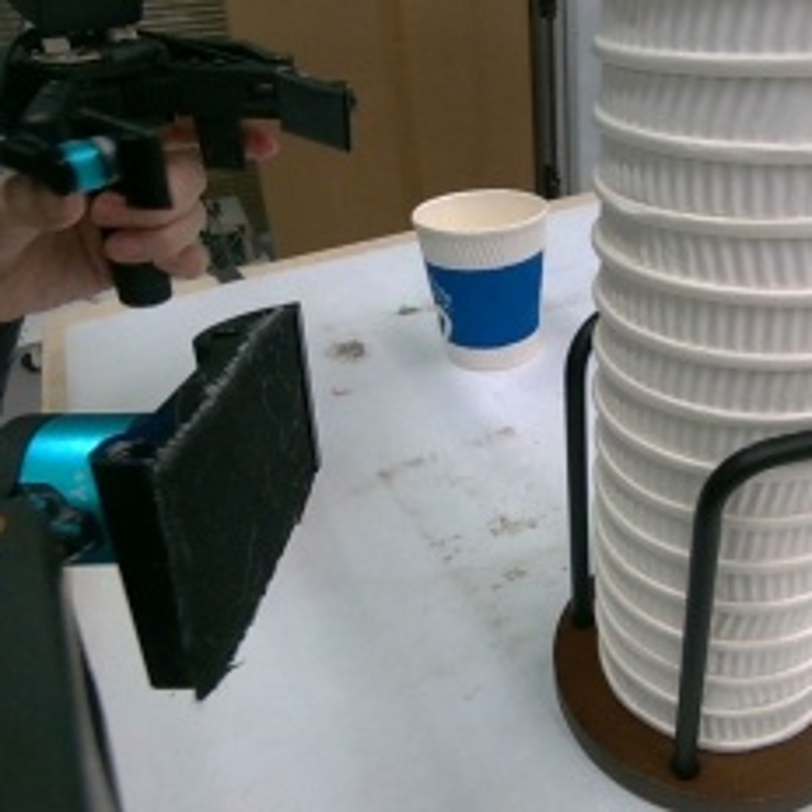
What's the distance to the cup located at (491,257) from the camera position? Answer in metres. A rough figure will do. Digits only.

0.43

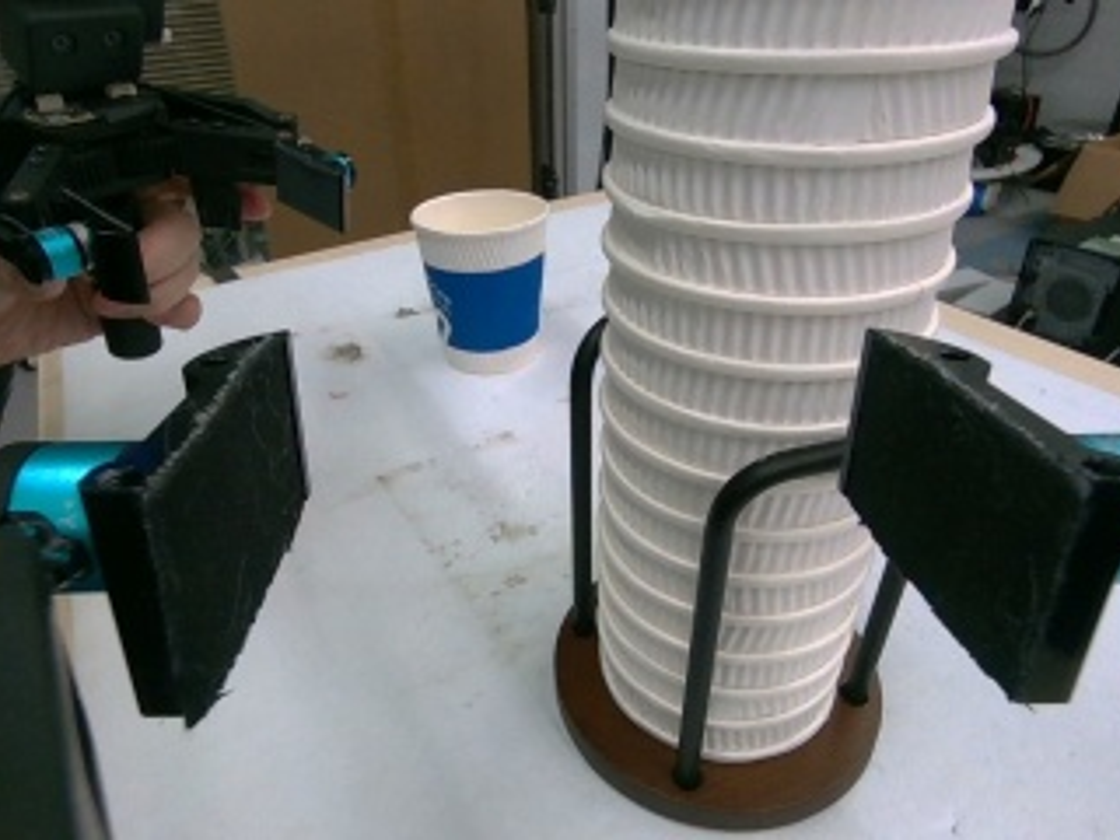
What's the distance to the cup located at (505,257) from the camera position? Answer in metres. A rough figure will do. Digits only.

0.42

